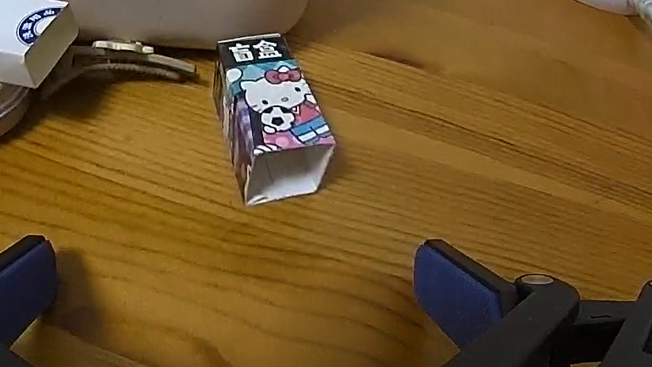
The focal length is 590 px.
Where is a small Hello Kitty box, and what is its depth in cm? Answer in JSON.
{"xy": [280, 143], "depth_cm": 16.4}
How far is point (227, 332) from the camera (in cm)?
14.7
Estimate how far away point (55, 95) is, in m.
0.206
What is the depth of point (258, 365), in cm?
14.0
